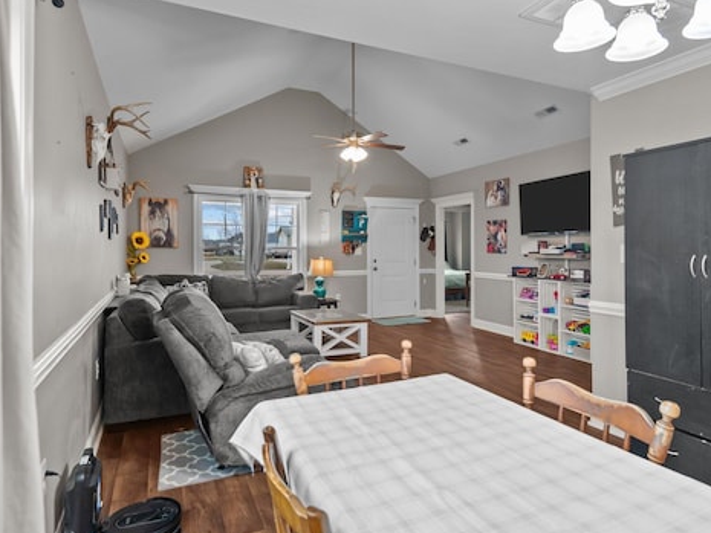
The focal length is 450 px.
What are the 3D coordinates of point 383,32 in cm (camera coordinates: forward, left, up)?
(248, -16, 132)

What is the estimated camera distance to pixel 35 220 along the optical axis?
1597 mm

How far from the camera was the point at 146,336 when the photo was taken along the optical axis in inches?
128

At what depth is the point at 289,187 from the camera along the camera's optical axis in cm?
717

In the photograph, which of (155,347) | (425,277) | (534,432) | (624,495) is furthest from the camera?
(425,277)

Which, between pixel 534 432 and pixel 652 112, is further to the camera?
pixel 652 112

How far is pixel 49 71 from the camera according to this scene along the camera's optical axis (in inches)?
70.9

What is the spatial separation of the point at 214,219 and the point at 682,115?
5.79 metres

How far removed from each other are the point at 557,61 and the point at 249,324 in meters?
4.44

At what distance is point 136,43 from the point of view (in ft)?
9.79

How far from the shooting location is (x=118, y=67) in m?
3.18

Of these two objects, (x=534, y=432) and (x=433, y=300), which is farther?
(x=433, y=300)

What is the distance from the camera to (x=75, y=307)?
2.34 m

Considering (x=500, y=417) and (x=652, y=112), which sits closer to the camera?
(x=500, y=417)

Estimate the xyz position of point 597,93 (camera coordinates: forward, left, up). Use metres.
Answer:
(3.18, -1.76, 1.26)

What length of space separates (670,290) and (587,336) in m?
2.88

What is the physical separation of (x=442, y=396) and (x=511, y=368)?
3.50 metres

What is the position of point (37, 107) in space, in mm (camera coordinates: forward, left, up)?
(1644, 1146, 578)

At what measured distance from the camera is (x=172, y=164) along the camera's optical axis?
6.46 meters

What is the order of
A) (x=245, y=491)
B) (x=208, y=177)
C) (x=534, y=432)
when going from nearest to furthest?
(x=534, y=432), (x=245, y=491), (x=208, y=177)

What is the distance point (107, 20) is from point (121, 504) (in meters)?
2.62

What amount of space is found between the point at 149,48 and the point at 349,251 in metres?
4.87

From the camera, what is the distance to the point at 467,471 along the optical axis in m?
1.06
